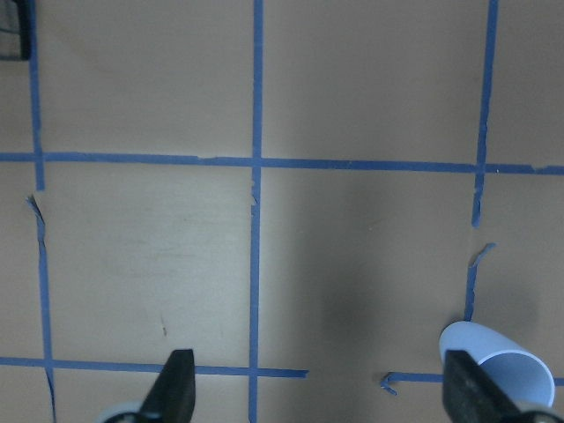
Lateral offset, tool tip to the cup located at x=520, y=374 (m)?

right 0.215 meters

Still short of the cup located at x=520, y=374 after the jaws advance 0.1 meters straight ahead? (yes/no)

yes

